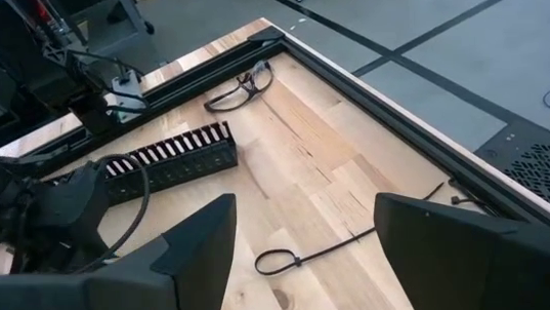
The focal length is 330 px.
Question: Work out how far the surface at x=380, y=90 is from the camera's viewpoint.
Answer: Approximately 1.78 m

Question: Work out how far the surface at x=76, y=92 is from the camera's viewpoint.
Answer: Approximately 0.51 m

Question: Work out how far the surface at x=457, y=33 is from the camera's viewpoint.
Answer: Approximately 1.96 m

Question: Work out how far the surface at x=538, y=172 is from the camera's viewpoint.
Answer: Approximately 0.62 m

Question: Work out how far the surface at x=218, y=75 is from the camera's viewpoint.
Answer: Approximately 0.62 m

Question: Work out how far the surface at x=430, y=11 is from the camera's viewpoint.
Answer: Approximately 2.19 m

Question: How far off is the surface at x=344, y=23 from whoever took this picture?
Answer: Approximately 2.39 m

